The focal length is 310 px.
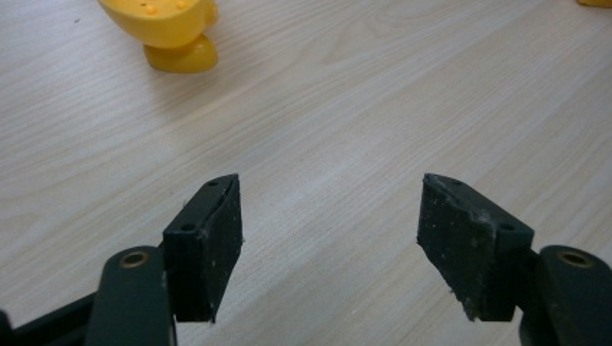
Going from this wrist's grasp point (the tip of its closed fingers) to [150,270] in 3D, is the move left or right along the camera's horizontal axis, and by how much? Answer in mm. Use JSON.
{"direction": "left", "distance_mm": 41}

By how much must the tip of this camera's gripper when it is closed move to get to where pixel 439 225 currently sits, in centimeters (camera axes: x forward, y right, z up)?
(-2.4, 2.8, -0.8)

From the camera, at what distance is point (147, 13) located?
169mm

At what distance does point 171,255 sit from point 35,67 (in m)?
0.239

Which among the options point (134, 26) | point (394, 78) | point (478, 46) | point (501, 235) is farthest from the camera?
point (478, 46)

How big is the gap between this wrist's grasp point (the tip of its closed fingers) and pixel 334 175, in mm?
77

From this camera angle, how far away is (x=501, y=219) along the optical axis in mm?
71

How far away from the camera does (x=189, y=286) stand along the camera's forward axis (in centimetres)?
7.0

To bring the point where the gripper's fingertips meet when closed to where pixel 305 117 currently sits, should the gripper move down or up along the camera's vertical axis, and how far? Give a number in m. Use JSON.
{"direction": "up", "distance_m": 0.045}

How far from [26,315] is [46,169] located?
3.13 inches

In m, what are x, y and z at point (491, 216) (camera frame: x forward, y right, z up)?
(0.072, 0.043, -0.010)

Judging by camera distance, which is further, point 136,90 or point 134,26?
point 136,90

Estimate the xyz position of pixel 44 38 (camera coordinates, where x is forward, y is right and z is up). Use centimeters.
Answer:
(23.5, -19.8, 10.2)

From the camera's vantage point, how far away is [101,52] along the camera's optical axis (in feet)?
0.758

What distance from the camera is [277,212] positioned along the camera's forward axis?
0.574ft

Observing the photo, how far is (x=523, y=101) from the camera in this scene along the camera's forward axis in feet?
0.769

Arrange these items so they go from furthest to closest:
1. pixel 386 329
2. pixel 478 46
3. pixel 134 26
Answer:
pixel 478 46
pixel 134 26
pixel 386 329

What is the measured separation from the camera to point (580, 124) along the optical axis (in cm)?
22.6

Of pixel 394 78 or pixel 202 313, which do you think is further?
pixel 394 78

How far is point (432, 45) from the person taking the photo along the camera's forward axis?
26.3cm

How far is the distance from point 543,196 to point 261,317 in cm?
18.2

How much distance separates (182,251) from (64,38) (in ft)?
0.852

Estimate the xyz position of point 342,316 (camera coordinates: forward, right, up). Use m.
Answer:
(0.149, 0.017, -0.069)

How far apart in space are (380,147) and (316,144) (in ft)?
0.136

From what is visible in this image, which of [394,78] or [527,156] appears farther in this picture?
[394,78]

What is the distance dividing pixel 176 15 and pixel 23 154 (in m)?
0.122

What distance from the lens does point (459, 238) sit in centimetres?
8.0
